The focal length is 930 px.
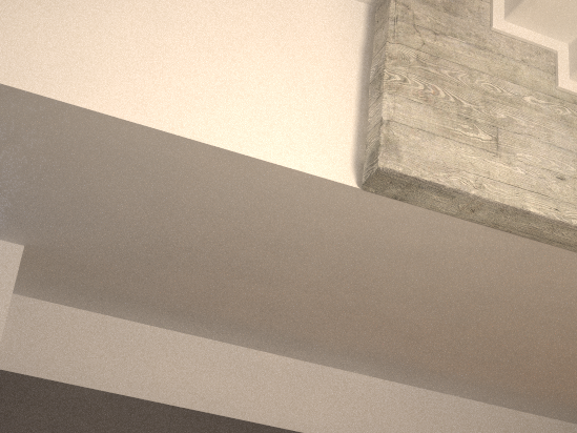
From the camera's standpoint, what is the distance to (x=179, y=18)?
10.9 ft

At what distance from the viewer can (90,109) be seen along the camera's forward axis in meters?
3.04

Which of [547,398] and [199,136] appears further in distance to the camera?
[547,398]

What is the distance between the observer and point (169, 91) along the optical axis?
10.4ft

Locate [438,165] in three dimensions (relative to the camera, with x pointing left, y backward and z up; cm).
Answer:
(-52, -325, 18)

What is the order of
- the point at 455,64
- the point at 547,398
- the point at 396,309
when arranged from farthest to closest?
the point at 547,398, the point at 396,309, the point at 455,64

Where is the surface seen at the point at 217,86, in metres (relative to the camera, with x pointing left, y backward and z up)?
(0.25, -3.26, 0.45)

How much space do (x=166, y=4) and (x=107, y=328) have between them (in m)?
1.99

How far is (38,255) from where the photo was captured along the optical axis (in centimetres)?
416

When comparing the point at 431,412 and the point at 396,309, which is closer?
the point at 396,309

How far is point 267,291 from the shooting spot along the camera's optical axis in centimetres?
424

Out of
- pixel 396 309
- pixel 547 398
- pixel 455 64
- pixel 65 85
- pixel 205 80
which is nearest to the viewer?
pixel 65 85

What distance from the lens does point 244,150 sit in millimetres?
3198

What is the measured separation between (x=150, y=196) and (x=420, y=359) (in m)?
1.97

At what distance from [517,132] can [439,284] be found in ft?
2.67

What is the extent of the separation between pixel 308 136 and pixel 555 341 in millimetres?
1835

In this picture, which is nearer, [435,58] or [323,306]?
[435,58]

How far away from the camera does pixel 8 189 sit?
11.8 feet

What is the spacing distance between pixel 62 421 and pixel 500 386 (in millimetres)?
2379

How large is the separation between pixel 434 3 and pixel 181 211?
1251mm

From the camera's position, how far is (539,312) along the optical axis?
413 centimetres

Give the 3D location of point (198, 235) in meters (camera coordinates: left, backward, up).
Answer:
(0.37, -3.80, -0.08)

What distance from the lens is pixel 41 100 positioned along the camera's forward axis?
3019 mm
